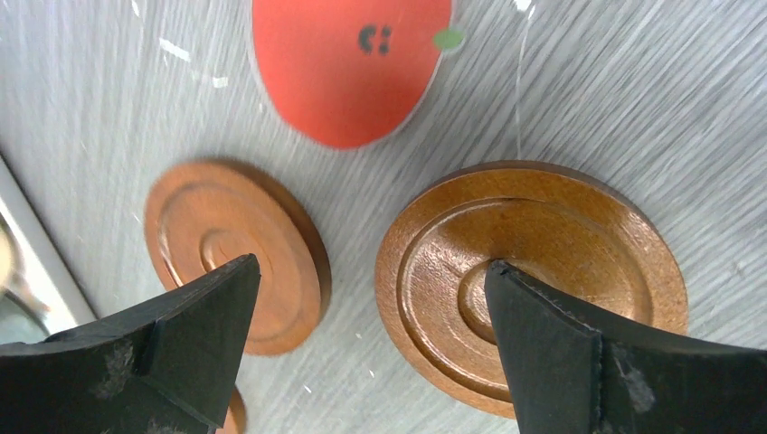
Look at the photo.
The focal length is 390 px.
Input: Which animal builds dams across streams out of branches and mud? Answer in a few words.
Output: The beaver
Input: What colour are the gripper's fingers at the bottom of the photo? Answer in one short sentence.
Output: The gripper's fingers are black.
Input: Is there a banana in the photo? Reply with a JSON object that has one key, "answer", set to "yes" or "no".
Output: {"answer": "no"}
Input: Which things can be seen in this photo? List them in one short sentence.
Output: There are two round wooden coasters, a red item with a small face and a green spot, part of a white-edged object at the left, part of another brown item at the bottom, and two gripper fingers on a grey surface.
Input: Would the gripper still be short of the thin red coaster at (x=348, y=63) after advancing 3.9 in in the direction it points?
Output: Nope
